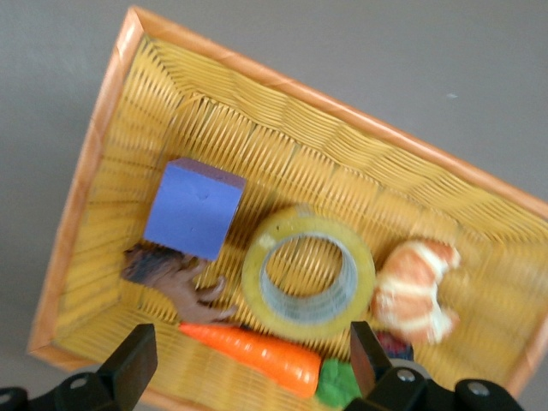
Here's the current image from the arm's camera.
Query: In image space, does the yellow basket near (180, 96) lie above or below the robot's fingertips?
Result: The yellow basket near (180, 96) appears above the robot's fingertips in the picture.
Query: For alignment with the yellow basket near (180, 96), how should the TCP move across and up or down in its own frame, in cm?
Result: You'd move 6.9 centimeters left and 13.9 centimeters up.
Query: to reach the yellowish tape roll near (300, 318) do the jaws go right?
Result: Yep.
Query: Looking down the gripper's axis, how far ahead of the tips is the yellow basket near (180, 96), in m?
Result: About 0.136 meters along the axis.
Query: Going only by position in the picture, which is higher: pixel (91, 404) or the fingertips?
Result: The fingertips are higher in the picture.
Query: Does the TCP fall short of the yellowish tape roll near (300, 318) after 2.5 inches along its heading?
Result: Yep.
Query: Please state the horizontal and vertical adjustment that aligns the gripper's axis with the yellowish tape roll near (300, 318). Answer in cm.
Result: You'd move 3.4 centimeters right and 5.5 centimeters down.
